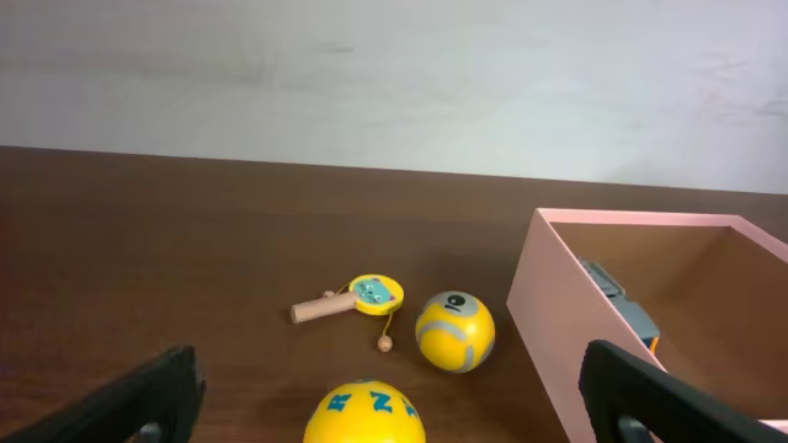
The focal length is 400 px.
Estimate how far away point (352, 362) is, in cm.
30.2
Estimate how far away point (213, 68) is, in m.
0.533
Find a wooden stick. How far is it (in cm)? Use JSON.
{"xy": [337, 303], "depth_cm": 33.8}
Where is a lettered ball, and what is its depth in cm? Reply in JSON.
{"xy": [456, 326], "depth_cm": 27.3}
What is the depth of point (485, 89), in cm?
56.9
